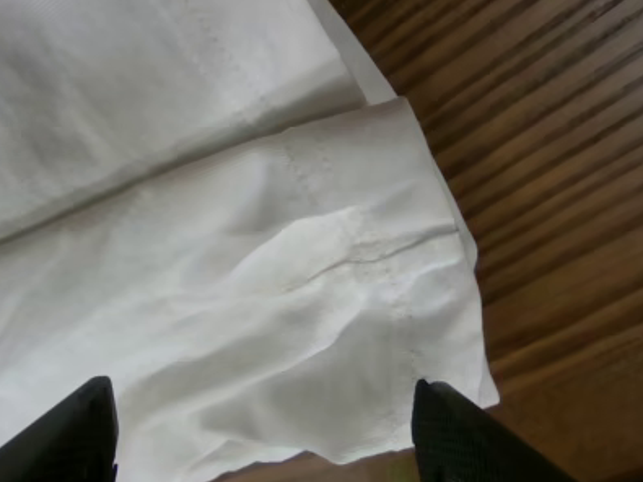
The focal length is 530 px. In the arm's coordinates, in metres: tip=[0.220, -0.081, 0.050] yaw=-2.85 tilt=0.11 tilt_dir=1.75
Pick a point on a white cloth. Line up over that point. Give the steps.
White cloth: at (240, 277)
Spot straight below the gripper: (280, 233)
Offset right in the picture ≈ -0.011 m
Offset up in the picture ≈ -0.016 m
Picture right, in the arm's axes = (cos(yaw), sin(yaw)) = (cos(-2.85), sin(-2.85)) = (-0.958, -0.287)
Picture up, in the arm's axes = (-sin(yaw), cos(yaw)) = (0.287, -0.958)
Move = offset right × picture right + offset up × picture up = -0.011 × (-0.958, -0.287) + (-0.016) × (0.287, -0.958) = (0.006, 0.018) m
Target = tip + move = (0.220, -0.081) + (0.006, 0.018) = (0.226, -0.063) m
Distance to move = √(0.006² + 0.018²) = 0.019 m
Lined up to begin with (within 0.02 m)? 0.019 < 0.02, so yes
